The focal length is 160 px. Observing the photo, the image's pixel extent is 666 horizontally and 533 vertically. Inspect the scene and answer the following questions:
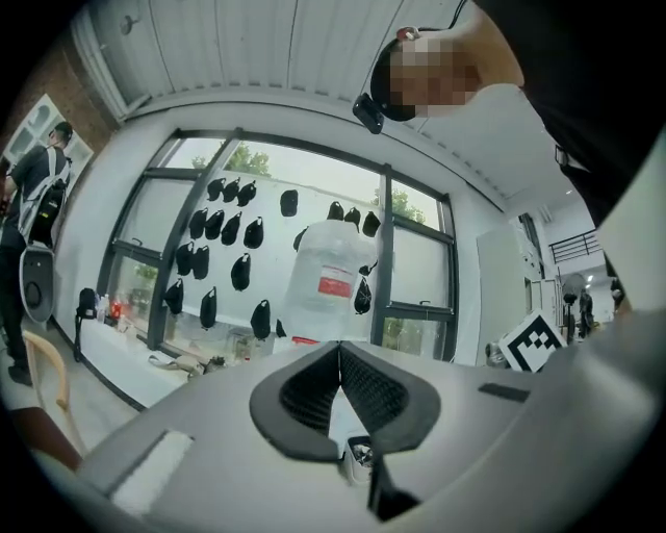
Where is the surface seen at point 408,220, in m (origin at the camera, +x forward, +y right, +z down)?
(1.410, 0.718, -0.448)

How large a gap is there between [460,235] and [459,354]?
1.235 meters

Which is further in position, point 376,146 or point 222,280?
point 376,146

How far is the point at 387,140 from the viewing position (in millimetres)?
1253

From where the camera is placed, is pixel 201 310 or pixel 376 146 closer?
pixel 201 310

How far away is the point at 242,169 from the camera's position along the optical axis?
121.5cm

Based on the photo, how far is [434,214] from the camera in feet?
5.470

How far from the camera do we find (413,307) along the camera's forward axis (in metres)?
1.228

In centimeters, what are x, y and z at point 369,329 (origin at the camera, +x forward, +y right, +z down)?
(116.1, 27.7, 49.5)

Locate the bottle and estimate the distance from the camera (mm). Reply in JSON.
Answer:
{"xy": [327, 278], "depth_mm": 545}

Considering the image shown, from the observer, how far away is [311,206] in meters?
1.269

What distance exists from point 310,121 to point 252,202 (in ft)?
3.156

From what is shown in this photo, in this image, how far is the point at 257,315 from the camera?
99.7 cm

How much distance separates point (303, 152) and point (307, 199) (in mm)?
624

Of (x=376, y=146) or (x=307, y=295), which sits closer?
(x=307, y=295)

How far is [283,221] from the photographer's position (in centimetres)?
118.9

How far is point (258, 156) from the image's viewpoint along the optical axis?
128.0 centimetres

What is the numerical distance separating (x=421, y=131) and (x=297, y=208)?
1572mm
